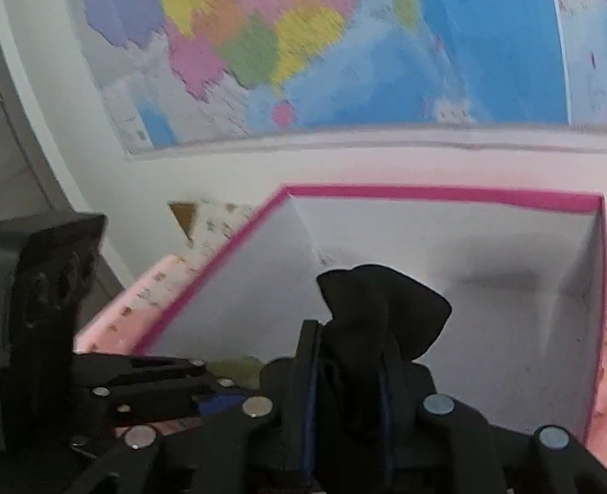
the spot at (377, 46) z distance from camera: 27 cm
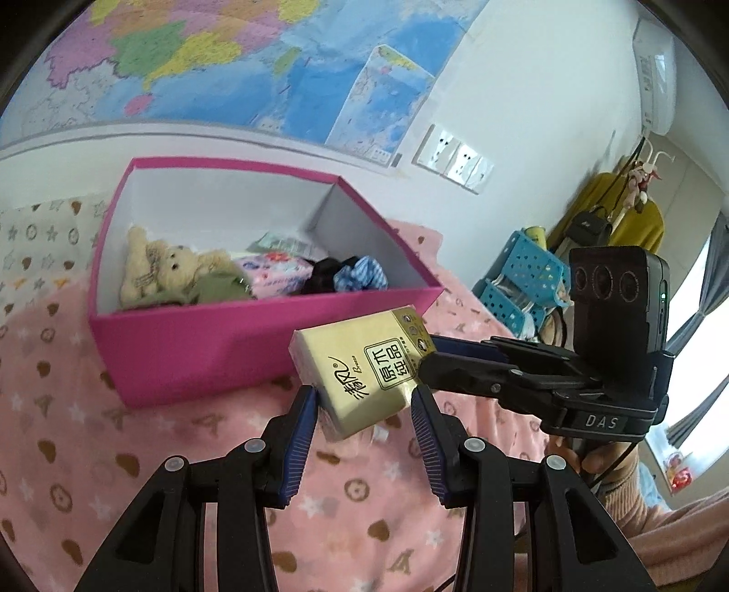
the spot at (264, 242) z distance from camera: 33 cm
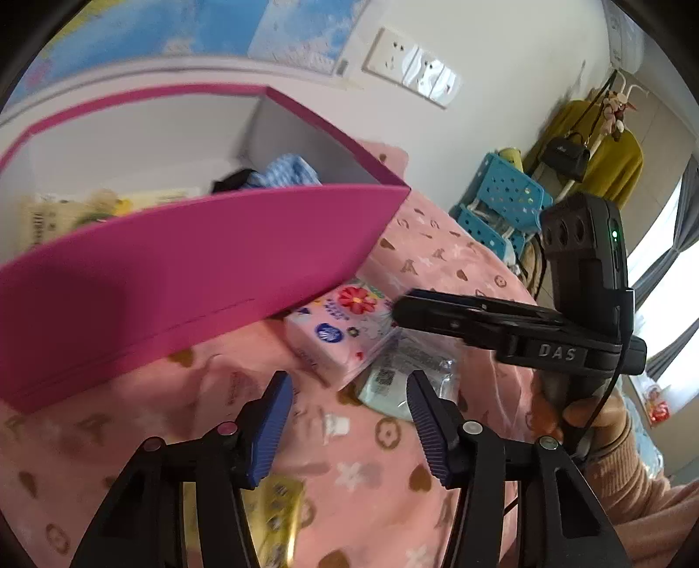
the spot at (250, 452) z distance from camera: 7 cm
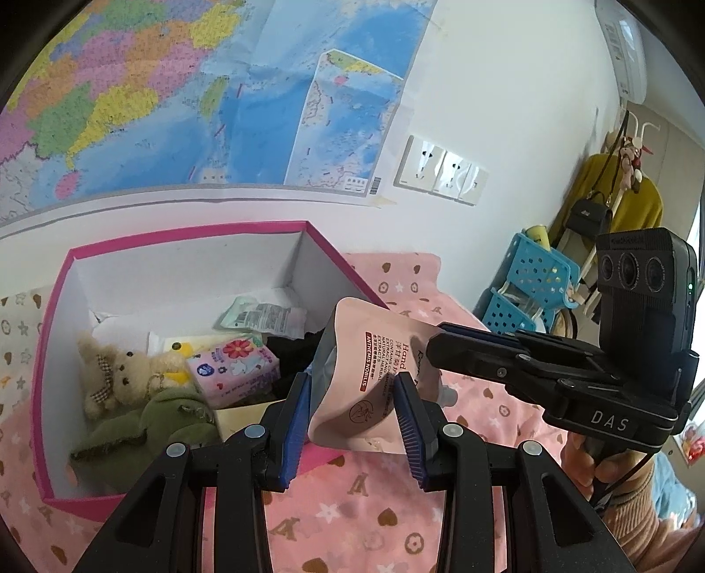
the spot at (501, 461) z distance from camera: 6 cm
